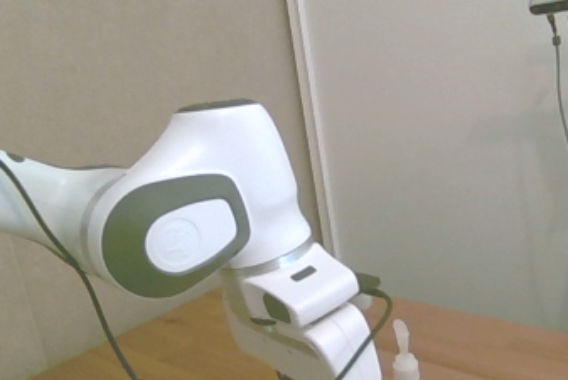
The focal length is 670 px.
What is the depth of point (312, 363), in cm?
55.2
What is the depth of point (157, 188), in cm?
47.3
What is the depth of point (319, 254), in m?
0.56
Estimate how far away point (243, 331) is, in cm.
65.2
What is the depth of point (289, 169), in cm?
55.1
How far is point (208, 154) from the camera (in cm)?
50.5
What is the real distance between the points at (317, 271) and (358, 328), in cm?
5.6
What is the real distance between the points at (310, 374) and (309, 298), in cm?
8.7
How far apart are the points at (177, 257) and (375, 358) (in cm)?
17.7
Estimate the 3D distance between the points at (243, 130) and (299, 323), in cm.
15.4
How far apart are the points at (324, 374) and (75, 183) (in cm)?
25.7
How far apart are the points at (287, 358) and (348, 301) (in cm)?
9.7
